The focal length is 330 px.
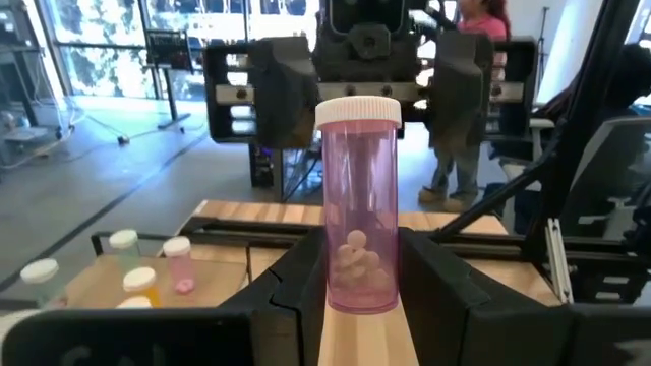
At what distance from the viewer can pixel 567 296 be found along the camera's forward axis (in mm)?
590

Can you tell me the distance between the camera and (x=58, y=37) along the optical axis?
12.899 ft

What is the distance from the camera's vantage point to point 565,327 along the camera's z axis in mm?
37

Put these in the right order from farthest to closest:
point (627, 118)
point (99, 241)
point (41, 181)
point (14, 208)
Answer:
point (41, 181), point (14, 208), point (627, 118), point (99, 241)

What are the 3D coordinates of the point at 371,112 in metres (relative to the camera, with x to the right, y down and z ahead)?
(0.012, -0.020, 0.091)

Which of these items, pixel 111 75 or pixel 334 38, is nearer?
pixel 334 38

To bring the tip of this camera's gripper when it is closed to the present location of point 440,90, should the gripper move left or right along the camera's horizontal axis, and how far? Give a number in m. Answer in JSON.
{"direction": "right", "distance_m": 0.044}

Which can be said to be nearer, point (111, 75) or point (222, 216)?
point (222, 216)

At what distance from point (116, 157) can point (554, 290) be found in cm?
382.5

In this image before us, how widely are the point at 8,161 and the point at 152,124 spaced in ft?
4.718

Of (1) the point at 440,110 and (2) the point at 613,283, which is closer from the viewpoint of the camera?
(1) the point at 440,110

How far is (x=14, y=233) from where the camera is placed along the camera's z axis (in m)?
2.169

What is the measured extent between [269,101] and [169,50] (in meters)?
4.329

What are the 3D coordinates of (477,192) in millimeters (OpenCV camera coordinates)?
(1186, 52, 2617)

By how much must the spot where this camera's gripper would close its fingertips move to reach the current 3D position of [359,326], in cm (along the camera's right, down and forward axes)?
(3.9, 20.4, 41.1)

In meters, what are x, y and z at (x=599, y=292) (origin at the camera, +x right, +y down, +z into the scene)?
(0.574, 0.225, 0.691)

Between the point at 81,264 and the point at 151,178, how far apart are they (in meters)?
1.190

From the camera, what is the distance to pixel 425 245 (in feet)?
0.295

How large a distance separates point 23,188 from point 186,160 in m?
1.296

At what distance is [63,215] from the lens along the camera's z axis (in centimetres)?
239.1

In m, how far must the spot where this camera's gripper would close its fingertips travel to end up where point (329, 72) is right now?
0.115

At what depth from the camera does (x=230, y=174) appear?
309.2cm

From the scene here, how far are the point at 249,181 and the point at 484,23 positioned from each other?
2.190 metres

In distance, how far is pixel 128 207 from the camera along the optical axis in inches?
99.03

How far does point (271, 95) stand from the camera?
164 millimetres

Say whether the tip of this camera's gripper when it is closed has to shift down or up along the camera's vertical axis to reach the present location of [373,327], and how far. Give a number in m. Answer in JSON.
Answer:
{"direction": "down", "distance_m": 0.205}

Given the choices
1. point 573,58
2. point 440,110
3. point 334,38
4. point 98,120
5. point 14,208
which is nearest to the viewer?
point 440,110
